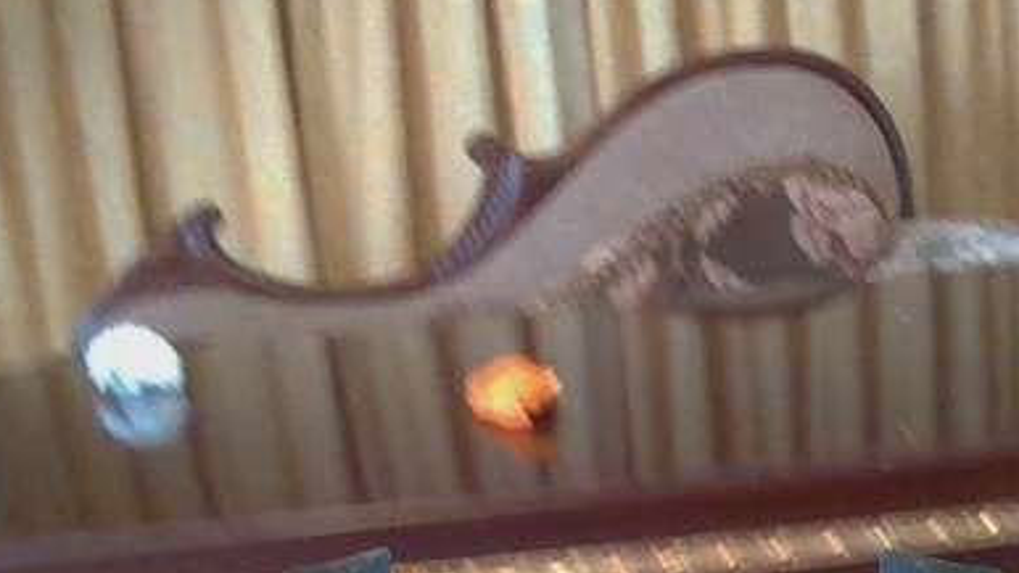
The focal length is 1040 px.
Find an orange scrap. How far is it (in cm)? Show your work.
Pixel: (518, 389)
Opposite edges: (465, 394), (560, 394)
Size in the image = 560 - 465 = 95 px
Real size: about 5.2 cm
Depth = focal length * real size / size in the image = 1040 * 5.2 / 95 = 56.9 cm
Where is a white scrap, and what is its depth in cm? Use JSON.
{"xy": [135, 363], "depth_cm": 70.1}
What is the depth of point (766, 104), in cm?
194.8
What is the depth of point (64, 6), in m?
2.42
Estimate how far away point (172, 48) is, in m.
2.45
